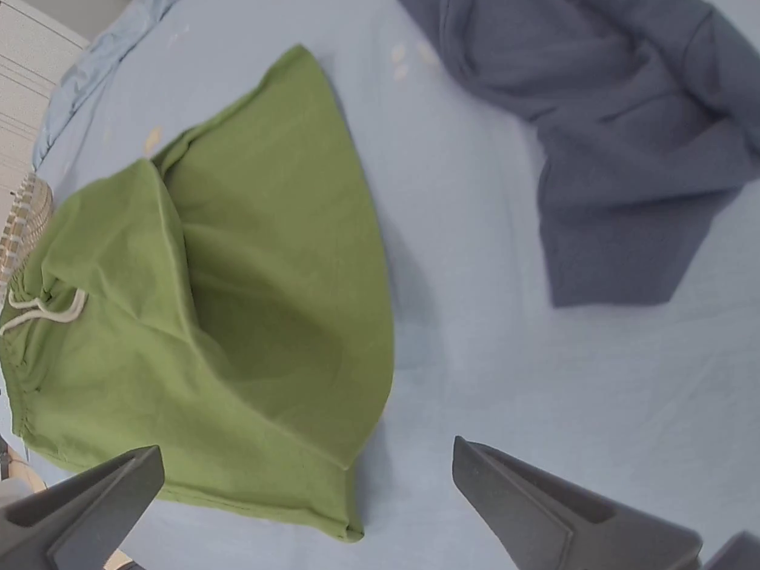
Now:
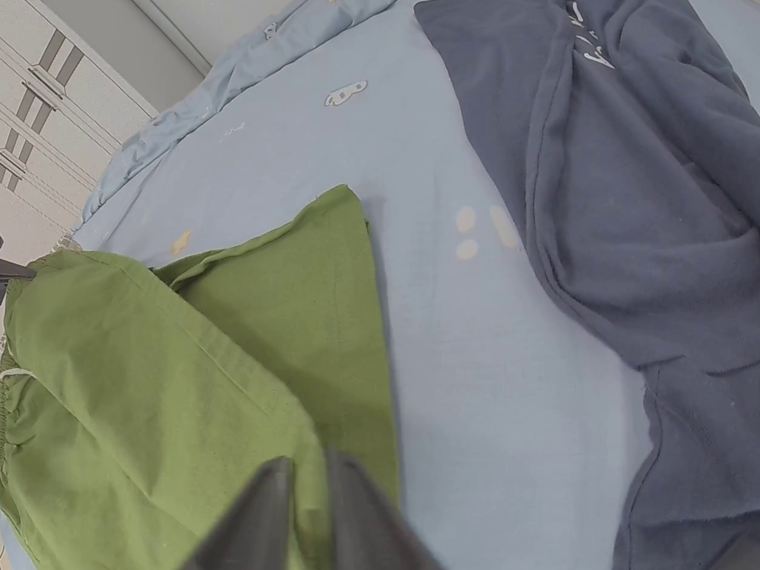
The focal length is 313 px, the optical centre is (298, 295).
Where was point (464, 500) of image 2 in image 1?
[425, 225]
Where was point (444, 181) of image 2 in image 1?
[380, 31]
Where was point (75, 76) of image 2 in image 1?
out of view
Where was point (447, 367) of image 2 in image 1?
[396, 146]
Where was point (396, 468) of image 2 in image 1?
[371, 215]
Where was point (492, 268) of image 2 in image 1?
[420, 80]
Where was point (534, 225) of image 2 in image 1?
[447, 44]
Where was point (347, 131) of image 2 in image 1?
[294, 9]
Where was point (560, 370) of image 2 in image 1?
[477, 131]
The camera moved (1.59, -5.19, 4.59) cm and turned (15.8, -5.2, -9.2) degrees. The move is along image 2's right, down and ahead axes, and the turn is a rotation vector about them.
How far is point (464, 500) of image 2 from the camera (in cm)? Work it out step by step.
Match in image 1: (425, 225)
Lens distortion: too large to triangulate
Depth by eye ≈ 8.4 cm
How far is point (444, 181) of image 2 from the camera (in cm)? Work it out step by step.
Match in image 1: (380, 31)
Lens distortion: too large to triangulate
Depth by eye ≈ 15.8 cm
